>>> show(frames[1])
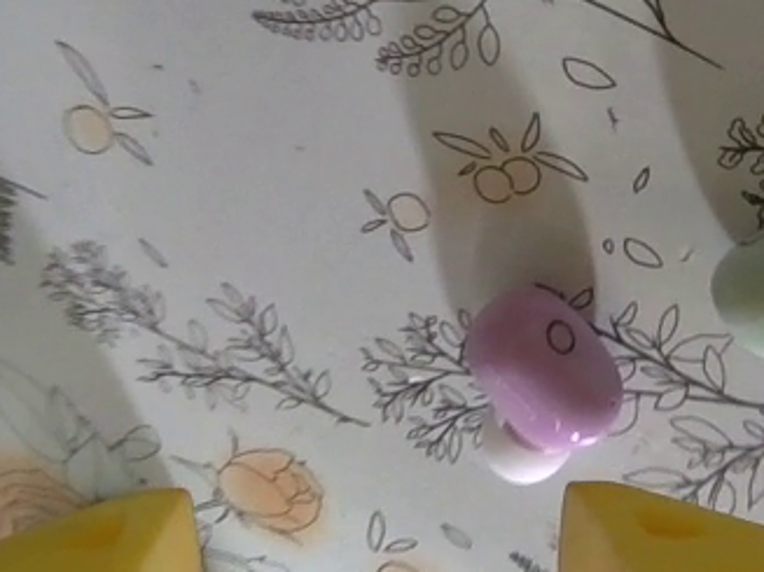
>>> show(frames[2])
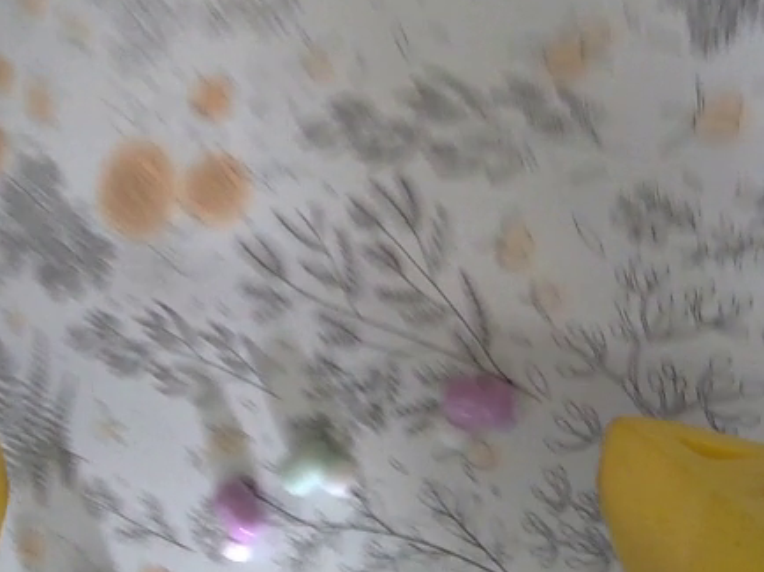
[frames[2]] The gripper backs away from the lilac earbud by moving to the right.
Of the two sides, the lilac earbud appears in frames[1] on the right.
